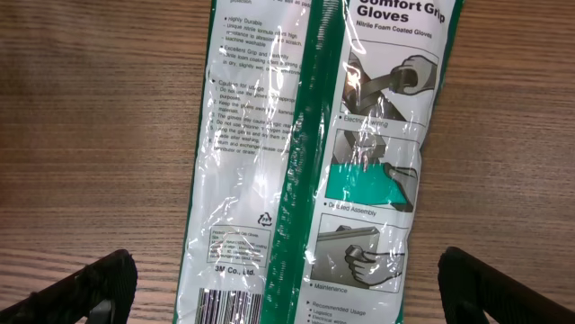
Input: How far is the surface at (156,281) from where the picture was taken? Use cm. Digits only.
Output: 18.0
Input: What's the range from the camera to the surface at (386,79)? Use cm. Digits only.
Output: 15.4
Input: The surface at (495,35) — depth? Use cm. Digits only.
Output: 16.9
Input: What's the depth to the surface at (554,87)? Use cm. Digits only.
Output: 17.2
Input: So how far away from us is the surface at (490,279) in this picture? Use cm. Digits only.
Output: 7.4
